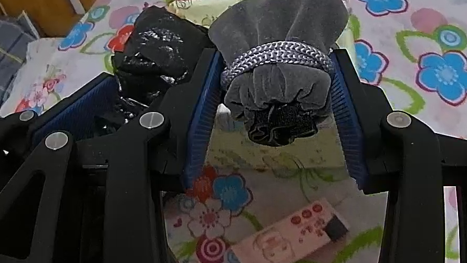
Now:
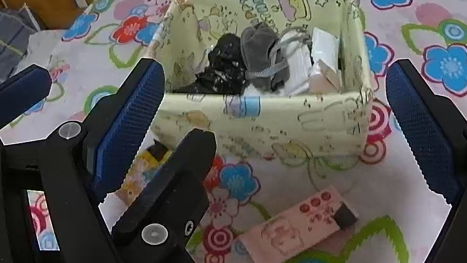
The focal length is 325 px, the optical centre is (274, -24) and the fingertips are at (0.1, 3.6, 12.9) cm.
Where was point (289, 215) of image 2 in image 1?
[281, 227]
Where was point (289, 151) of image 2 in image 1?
[280, 163]
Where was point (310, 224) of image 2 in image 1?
[301, 236]
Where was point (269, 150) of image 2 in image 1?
[260, 162]
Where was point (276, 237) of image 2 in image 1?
[267, 248]
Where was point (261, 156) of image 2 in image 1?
[253, 168]
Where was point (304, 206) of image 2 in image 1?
[295, 218]
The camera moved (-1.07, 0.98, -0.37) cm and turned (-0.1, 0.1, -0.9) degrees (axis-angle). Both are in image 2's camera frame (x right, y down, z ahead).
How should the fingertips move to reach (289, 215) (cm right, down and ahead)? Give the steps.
In image 1: (281, 227)
Lens distortion: too large to triangulate
Estimated depth ≈ 21.2 cm
Right of the camera ≈ 1.3 cm
Down from the camera ≈ 19.5 cm
From the fingertips = (right, down, depth) − fingertips = (1.3, 19.5, 21.2) − (0.1, 3.6, 12.9) = (1.2, 15.9, 8.3) cm
If I closed now, would that point be between the fingertips? no
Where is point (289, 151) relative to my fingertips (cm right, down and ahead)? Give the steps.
In image 1: (280, 163)
Lens distortion: too large to triangulate
Estimated depth ≈ 25.6 cm
Right of the camera ≈ 1.3 cm
Down from the camera ≈ 15.3 cm
From the fingertips = (right, down, depth) − fingertips = (1.3, 15.3, 25.6) − (0.1, 3.6, 12.9) = (1.2, 11.7, 12.7) cm
If I closed now, would that point be between the fingertips? no
